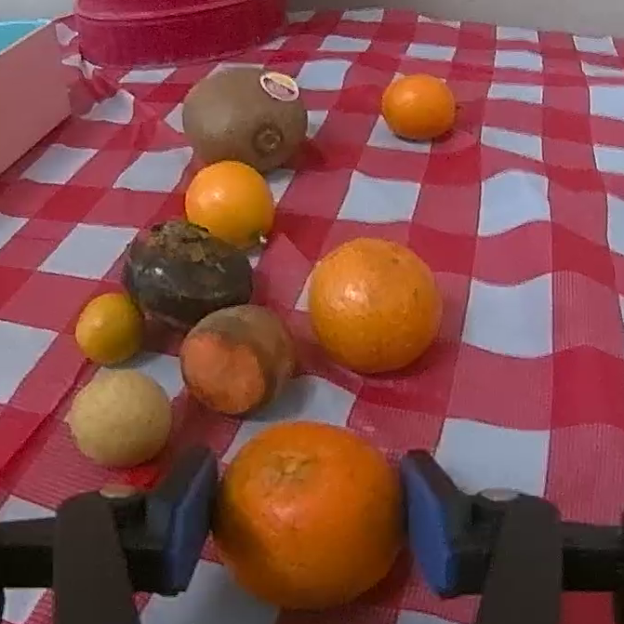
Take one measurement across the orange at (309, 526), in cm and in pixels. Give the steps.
Physical span ≈ 4.1 cm
Opposite edges: (299, 610), (322, 423)
Apparent span = √((322 − 299)² + (610 − 423)²) = 188 px
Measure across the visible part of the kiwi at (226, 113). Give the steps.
Physical span ≈ 6.0 cm
Opposite edges: (181, 107), (309, 126)
Apparent span = √((309 − 181)² + (126 − 107)²) = 129 px
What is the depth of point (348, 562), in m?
0.14
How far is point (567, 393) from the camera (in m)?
0.20
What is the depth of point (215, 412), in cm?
20.2
